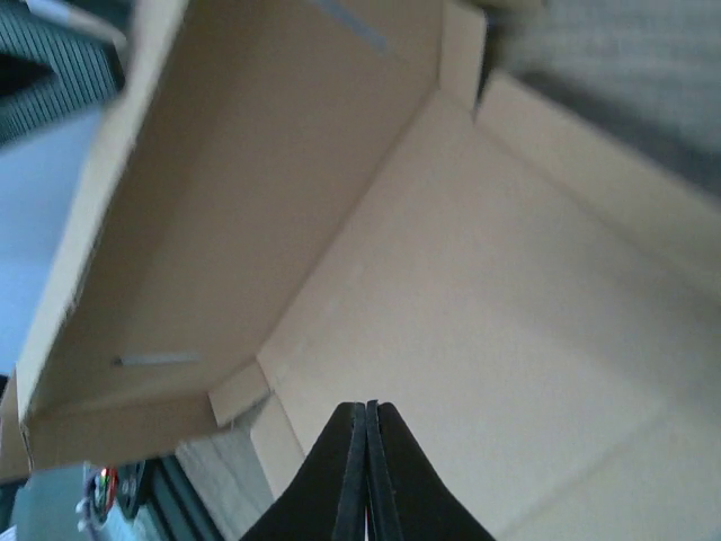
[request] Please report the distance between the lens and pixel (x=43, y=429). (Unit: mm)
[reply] 219 mm.
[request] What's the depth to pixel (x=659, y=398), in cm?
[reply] 13.8 cm.
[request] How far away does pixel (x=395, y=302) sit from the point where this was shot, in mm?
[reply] 216 mm.
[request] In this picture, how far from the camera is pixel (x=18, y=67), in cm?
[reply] 12.1 cm.
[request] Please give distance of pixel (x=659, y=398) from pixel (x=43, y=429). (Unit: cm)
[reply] 27.0 cm.
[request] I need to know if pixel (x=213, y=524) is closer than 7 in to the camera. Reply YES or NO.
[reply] NO.
